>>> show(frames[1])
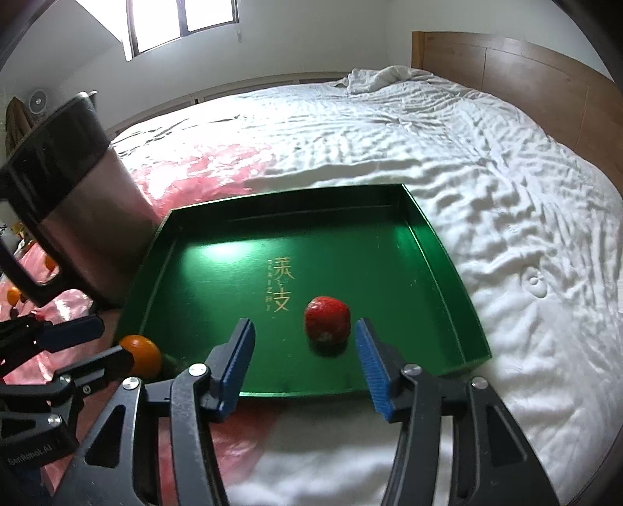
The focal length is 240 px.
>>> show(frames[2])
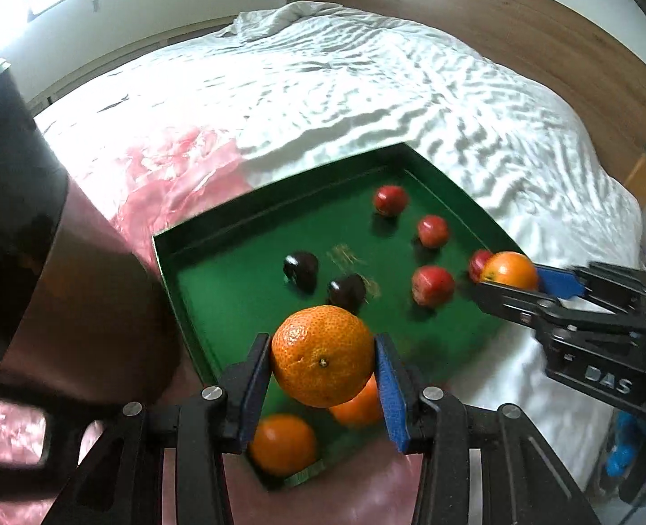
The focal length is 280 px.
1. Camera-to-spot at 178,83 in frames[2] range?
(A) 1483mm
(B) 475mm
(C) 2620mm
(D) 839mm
B
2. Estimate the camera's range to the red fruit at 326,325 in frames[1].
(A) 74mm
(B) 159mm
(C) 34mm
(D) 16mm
B
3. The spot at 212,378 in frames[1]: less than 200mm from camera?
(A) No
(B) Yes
B
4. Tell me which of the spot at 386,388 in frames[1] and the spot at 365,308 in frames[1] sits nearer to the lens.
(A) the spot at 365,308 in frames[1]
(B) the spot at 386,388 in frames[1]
B
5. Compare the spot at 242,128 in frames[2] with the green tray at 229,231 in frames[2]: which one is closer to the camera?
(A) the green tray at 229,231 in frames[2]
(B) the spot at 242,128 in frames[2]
A
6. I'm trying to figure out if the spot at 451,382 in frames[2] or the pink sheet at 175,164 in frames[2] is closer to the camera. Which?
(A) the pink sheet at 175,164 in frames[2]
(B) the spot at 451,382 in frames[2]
B
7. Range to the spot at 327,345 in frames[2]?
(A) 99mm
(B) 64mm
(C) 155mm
A
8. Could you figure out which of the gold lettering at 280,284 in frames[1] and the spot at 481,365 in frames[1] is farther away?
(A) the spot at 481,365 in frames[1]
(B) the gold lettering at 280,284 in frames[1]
B
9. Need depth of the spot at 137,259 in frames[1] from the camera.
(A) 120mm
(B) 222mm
B
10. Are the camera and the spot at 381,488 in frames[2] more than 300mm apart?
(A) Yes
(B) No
B
